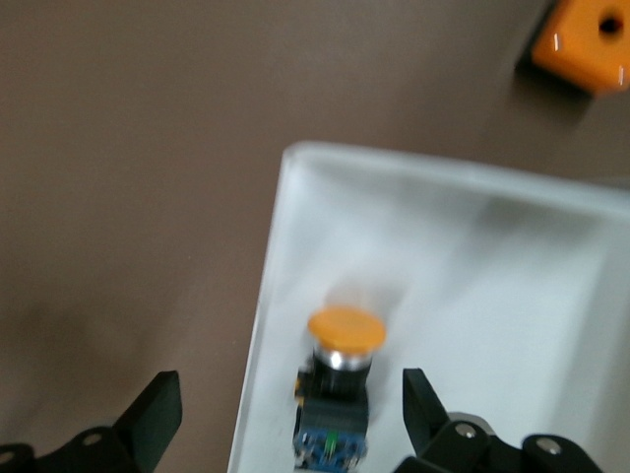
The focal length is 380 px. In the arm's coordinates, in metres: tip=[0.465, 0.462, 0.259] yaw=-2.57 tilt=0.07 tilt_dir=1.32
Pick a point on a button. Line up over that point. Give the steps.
Button: at (340, 378)
Spot straight below the gripper: (308, 297)
Error right in the picture: about 0.022 m
Error up in the picture: about -0.037 m
Picture right, in the arm's axes = (cos(yaw), sin(yaw)) = (cos(-2.57), sin(-2.57)) = (-0.841, -0.541)
Picture up, in the arm's axes = (-sin(yaw), cos(yaw)) = (0.541, -0.841)
Move = error right * picture right + error up * picture up = 0.022 * (-0.841, -0.541) + (-0.037) * (0.541, -0.841) = (-0.039, 0.019) m
Goal = tip + move = (0.465, 0.462) + (-0.039, 0.019) = (0.426, 0.481) m
Length of the move = sqrt((-0.039)^2 + 0.019^2) = 0.043 m
Lined up to begin with (within 0.02 m)? 0.043 >= 0.02, so no
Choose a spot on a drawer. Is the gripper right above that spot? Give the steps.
Drawer: at (472, 245)
Spot straight below the gripper: (308, 297)
Error right in the picture: about 0.117 m
Error up in the picture: about 0.035 m
Picture right, in the arm's axes = (cos(yaw), sin(yaw)) = (cos(-2.57), sin(-2.57)) = (-0.841, -0.541)
Picture up, in the arm's axes = (-sin(yaw), cos(yaw)) = (0.541, -0.841)
Move = error right * picture right + error up * picture up = 0.117 * (-0.841, -0.541) + 0.035 * (0.541, -0.841) = (-0.079, -0.093) m
Goal = tip + move = (0.465, 0.462) + (-0.079, -0.093) = (0.386, 0.369) m
Length of the move = sqrt((-0.079)^2 + (-0.093)^2) = 0.122 m
Lined up (within 0.02 m)? 0.122 >= 0.02, so no
